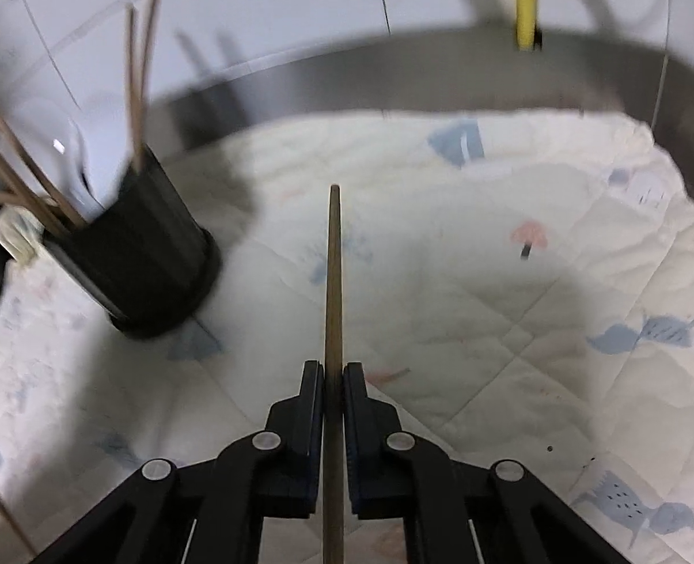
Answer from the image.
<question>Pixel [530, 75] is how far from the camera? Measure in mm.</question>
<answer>248 mm, roughly.</answer>
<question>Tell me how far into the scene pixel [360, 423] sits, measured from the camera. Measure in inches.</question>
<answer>Pixel [360, 423] sits about 3.5 in away.</answer>
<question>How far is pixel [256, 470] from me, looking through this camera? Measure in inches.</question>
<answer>It's 2.8 in away.</answer>
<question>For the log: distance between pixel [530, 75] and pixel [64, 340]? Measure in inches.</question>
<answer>Roughly 19.9 in in a straight line.</answer>
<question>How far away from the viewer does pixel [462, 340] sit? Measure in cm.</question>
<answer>It's roughly 19.3 cm from the lens.</answer>
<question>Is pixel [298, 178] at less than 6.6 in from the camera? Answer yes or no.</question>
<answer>no</answer>
